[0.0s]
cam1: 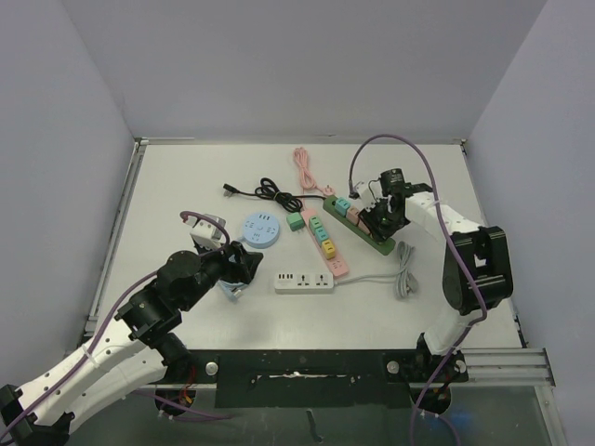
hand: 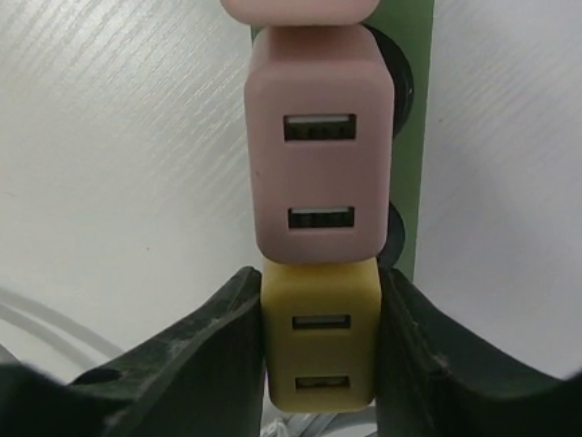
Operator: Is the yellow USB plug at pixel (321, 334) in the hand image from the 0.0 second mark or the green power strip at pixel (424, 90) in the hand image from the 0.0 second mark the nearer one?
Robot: The yellow USB plug
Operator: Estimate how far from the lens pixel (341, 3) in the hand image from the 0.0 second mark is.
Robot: Around 7.6 centimeters
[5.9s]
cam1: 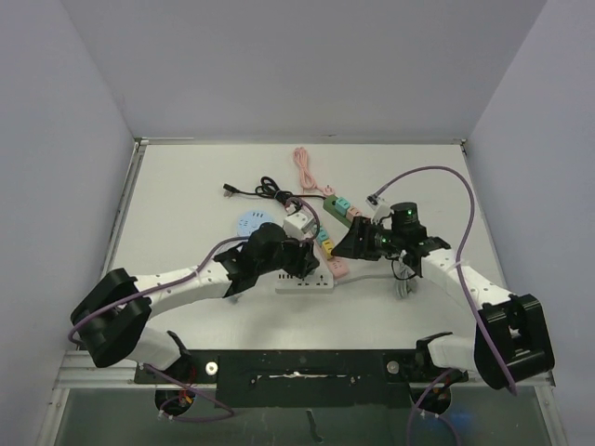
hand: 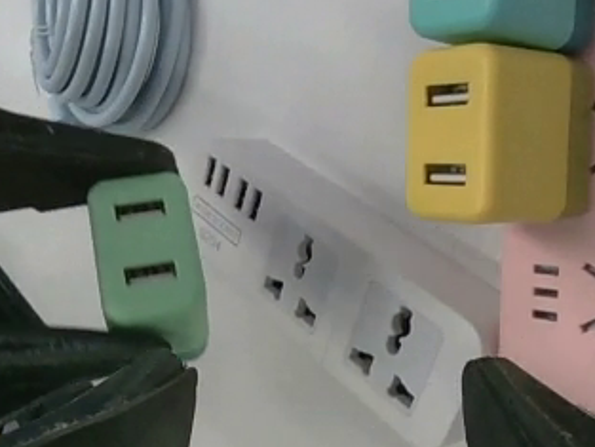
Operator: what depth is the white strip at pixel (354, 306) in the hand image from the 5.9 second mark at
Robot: Around 25.1 centimeters
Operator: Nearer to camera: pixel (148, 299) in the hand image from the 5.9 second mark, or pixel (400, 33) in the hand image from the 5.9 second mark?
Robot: Pixel (148, 299) in the hand image from the 5.9 second mark
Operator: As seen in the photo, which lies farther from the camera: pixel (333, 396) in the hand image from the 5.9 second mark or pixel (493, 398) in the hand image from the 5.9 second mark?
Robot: Pixel (333, 396) in the hand image from the 5.9 second mark
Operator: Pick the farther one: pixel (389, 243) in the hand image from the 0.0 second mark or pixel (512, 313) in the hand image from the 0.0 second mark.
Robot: Pixel (512, 313) in the hand image from the 0.0 second mark
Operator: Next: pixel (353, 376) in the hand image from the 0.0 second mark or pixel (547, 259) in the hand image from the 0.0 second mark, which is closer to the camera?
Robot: Pixel (353, 376) in the hand image from the 0.0 second mark
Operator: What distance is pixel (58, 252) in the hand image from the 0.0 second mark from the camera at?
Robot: Around 19.3 centimeters
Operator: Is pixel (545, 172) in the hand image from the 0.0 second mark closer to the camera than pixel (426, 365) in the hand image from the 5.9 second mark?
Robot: Yes
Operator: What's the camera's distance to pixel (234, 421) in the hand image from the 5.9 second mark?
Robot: Around 35.3 centimeters
